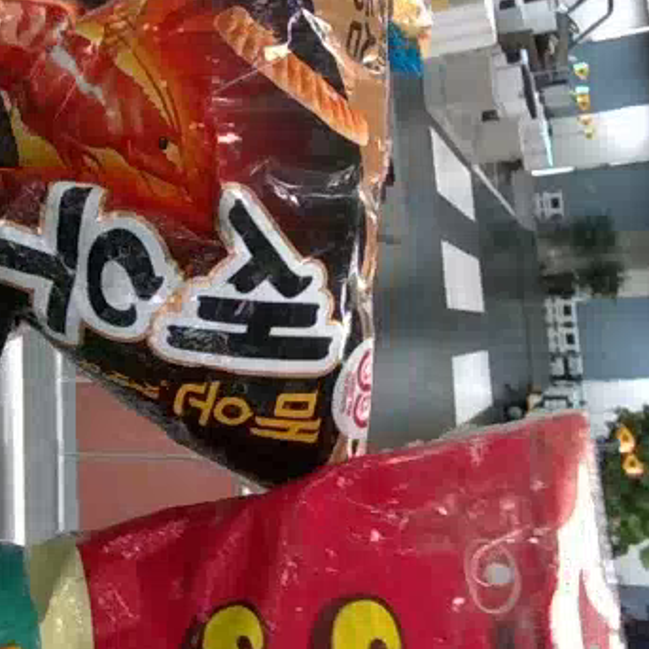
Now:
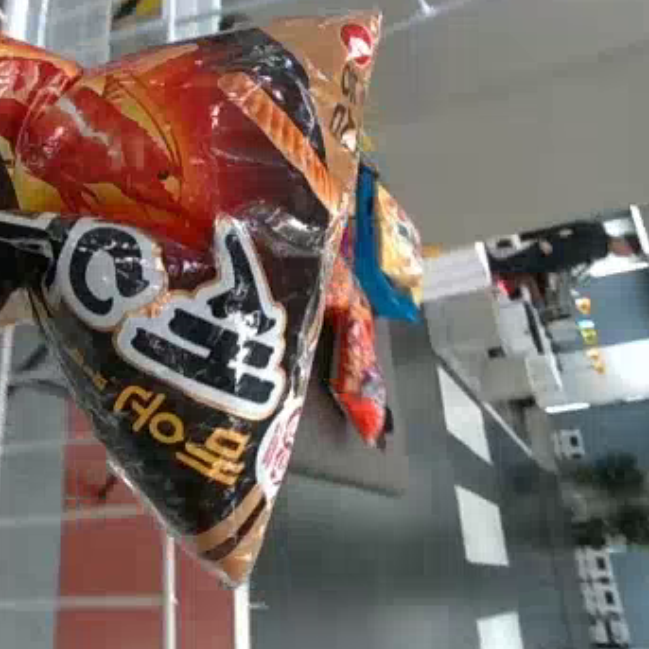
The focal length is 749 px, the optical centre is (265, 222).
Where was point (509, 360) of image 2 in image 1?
[503, 123]
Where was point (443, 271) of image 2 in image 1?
[448, 27]
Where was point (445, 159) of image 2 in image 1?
out of view
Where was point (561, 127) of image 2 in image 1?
out of view
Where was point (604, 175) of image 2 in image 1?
out of view
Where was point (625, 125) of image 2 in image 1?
out of view
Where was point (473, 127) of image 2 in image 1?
out of view
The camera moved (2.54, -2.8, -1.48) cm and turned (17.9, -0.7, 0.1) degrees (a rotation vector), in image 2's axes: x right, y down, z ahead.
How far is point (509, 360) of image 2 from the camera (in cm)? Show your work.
Match in image 1: (503, 123)
Lens distortion: small
Without the rotation = (503, 123) rotated by (-17.9, 0.7, -0.1) degrees = (515, 359)
Parallax in x = 515 - 509 = 6 px, too small to triangulate
Estimated depth: about 664.5 cm
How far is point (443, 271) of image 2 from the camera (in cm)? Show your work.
Match in image 1: (448, 27)
Lens distortion: small
Without the rotation = (448, 27) rotated by (-17.9, 0.7, -0.1) degrees = (452, 265)
Parallax in x = 452 - 443 = 9 px, too small to triangulate
Estimated depth: about 249.4 cm
